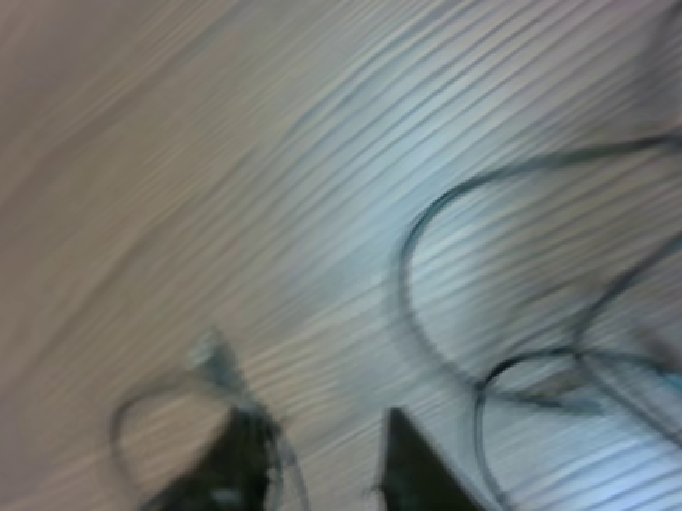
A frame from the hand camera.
1. Find the depth of point (233,112). Don't use digits.
Three hundred forty-five millimetres.
2. How long would a straight line from point (375,378) to point (309,285) be? Don't use digits.
Seventy-eight millimetres.
3. What is the true 3D distance from point (407,448) to point (274,204)? Don't use digits.
Two hundred eighty-three millimetres.
4. Distance from camera to point (274,204): does it exceed 500 millimetres?
No.
5. If I drew a straight line from point (230,162) to point (443,375), how long would it be? Don't use digits.
Two hundred five millimetres.
6. Please tell me the depth of point (309,285) as seen from the camera. Don't use digits.
Three hundred fifty millimetres.
